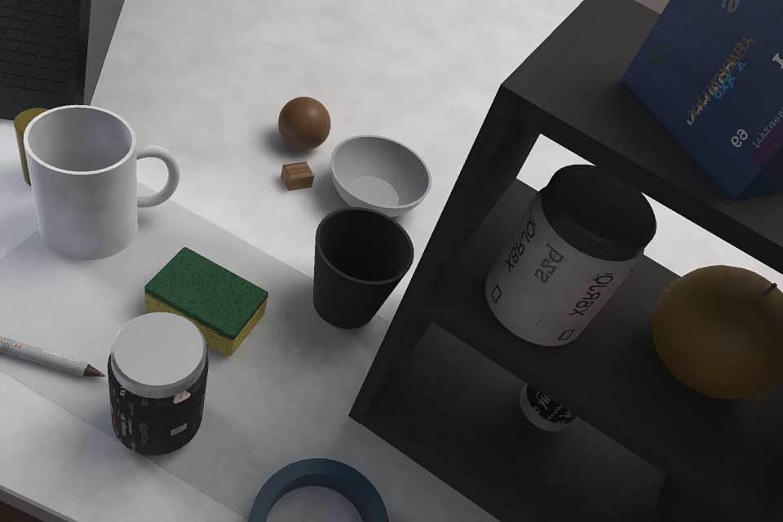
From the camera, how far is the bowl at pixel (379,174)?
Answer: ~0.75 meters.
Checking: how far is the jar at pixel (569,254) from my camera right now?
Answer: ~0.38 meters.
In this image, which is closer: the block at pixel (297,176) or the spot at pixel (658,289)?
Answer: The spot at pixel (658,289).
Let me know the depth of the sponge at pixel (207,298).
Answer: ~0.56 meters.
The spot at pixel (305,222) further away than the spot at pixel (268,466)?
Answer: Yes.
